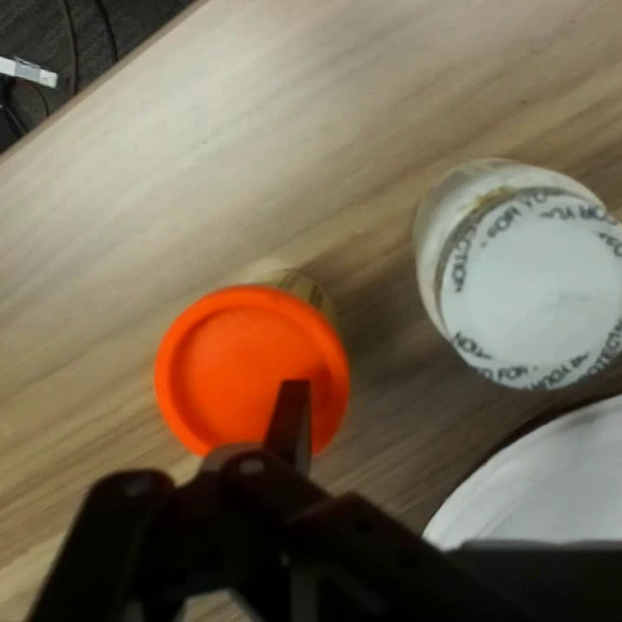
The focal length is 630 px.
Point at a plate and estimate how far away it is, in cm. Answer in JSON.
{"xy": [568, 491], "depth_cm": 22.4}
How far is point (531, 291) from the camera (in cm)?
12.3
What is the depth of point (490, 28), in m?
0.19
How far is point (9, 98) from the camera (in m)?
1.29
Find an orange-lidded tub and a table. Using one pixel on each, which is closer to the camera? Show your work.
Orange-lidded tub: at (231, 355), depth ≈ 16.5 cm
Table: at (223, 171), depth ≈ 20.3 cm
Comparison: 16.5 < 20.3
Answer: orange-lidded tub
